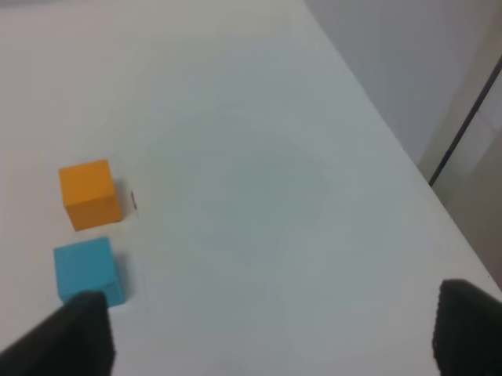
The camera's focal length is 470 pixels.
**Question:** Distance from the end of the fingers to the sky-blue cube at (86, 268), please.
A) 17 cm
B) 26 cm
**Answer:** B

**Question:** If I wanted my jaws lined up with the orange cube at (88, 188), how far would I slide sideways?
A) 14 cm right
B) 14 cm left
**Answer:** B

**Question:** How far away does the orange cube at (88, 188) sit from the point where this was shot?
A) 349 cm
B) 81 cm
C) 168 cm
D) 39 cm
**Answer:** D

